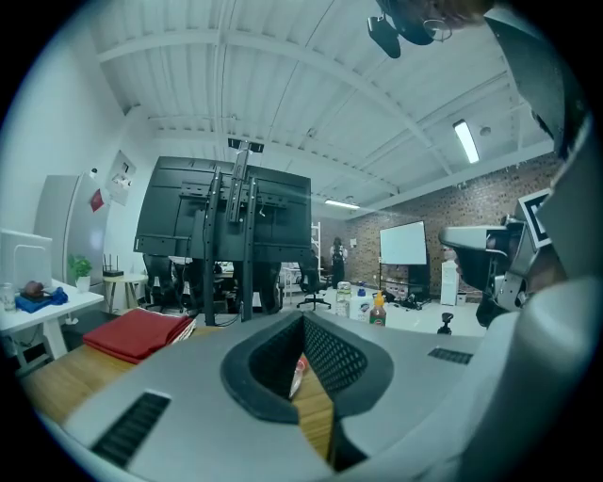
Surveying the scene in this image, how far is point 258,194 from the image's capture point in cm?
88.3

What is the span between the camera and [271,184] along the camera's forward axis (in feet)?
3.346

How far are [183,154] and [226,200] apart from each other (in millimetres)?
2846

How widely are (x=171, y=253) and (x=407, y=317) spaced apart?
3176 millimetres

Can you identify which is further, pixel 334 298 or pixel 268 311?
pixel 334 298

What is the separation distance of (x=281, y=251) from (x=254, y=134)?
2250mm

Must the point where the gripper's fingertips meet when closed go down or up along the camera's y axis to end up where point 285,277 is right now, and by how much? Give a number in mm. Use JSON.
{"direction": "down", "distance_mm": 944}

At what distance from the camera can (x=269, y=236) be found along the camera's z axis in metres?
0.956

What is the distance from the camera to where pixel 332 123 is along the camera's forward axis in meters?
1.833

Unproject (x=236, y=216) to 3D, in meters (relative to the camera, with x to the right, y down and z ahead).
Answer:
(-0.385, -0.128, 0.802)

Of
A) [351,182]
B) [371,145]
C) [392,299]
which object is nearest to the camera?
[371,145]

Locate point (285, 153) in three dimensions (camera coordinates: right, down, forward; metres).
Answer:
(-0.278, -1.539, 2.350)

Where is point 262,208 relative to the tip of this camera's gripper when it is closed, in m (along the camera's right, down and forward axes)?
(-0.260, -0.247, 0.782)

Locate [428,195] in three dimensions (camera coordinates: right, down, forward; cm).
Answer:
(328.7, -111.7, 287.0)

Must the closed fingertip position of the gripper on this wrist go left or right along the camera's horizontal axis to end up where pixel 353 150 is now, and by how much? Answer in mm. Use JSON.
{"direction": "right", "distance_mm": 1014}

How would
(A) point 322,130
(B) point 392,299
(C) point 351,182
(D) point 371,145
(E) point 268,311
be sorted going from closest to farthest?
1. (E) point 268,311
2. (A) point 322,130
3. (D) point 371,145
4. (B) point 392,299
5. (C) point 351,182

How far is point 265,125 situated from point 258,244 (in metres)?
2.087

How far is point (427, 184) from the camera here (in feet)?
9.492

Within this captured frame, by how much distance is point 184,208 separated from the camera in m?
0.752

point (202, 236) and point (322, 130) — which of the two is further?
point (322, 130)

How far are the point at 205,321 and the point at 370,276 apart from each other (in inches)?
190.10

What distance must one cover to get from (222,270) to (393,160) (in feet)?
13.341

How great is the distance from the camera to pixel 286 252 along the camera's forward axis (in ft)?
3.156

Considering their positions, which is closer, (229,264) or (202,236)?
(202,236)

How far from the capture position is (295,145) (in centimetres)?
235.1

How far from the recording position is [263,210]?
0.962 metres

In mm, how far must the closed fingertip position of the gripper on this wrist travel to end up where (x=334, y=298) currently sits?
3629
